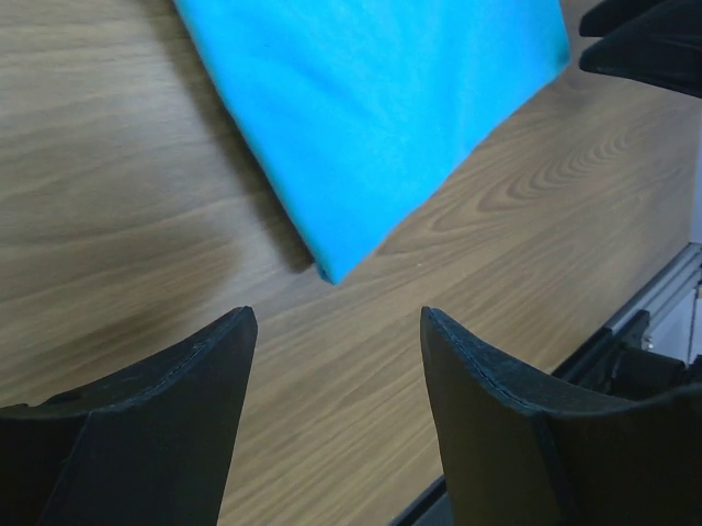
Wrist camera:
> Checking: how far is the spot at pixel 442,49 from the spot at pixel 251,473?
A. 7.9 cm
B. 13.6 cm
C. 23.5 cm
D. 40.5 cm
C
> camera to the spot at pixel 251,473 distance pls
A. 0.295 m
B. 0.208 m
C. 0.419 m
B
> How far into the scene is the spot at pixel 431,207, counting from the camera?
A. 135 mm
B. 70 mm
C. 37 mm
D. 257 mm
D
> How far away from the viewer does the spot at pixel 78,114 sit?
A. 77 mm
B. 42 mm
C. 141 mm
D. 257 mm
C
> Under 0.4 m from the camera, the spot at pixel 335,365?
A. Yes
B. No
A
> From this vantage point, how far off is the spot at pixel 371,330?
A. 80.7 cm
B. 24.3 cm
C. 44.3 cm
B
